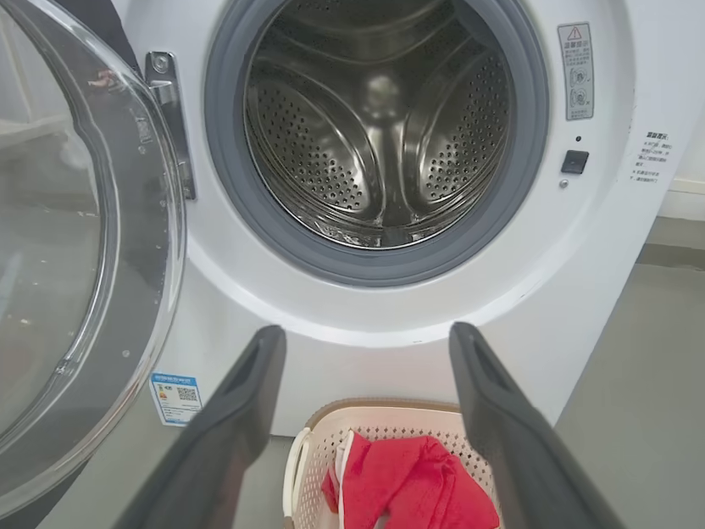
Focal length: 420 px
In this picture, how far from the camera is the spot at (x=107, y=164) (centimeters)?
approx. 31.9cm
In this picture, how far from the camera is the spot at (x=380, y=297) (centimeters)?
approx. 52.9cm
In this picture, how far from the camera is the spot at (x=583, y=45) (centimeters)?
approx. 38.0cm
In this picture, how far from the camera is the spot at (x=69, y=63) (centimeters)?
approx. 27.2cm
